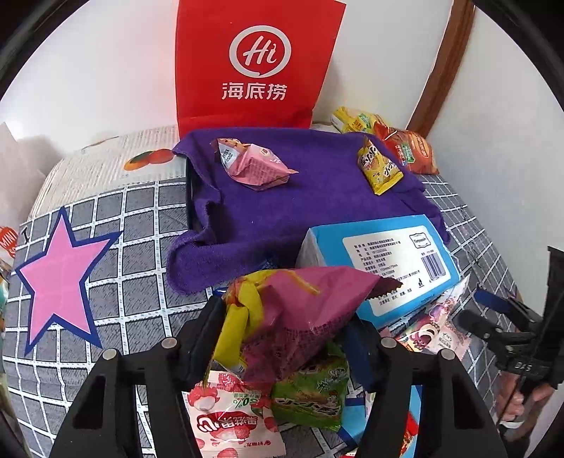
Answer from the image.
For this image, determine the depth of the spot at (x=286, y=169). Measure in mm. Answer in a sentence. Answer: The depth of the spot at (x=286, y=169) is 213 mm.
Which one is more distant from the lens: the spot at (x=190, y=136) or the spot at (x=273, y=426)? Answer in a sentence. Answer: Comparing the spot at (x=273, y=426) and the spot at (x=190, y=136), the more distant object is the spot at (x=190, y=136).
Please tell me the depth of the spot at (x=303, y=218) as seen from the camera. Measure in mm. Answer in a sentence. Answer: In this image, the depth of the spot at (x=303, y=218) is roughly 238 mm.
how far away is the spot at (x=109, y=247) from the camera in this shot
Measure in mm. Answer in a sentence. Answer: From the viewpoint of this photo, the spot at (x=109, y=247) is 174 mm away.
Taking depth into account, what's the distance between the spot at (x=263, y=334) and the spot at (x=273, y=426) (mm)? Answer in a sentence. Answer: distance from the spot at (x=263, y=334) to the spot at (x=273, y=426) is roughly 87 mm
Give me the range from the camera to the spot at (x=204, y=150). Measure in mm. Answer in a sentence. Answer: The z-distance from the camera to the spot at (x=204, y=150) is 263 mm.
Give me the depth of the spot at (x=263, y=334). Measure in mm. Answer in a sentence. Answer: Judging by eye, the spot at (x=263, y=334) is 89 mm from the camera.
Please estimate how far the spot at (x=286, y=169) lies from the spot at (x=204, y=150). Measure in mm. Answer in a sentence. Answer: Measured in 3D, the distance from the spot at (x=286, y=169) to the spot at (x=204, y=150) is 130 mm.
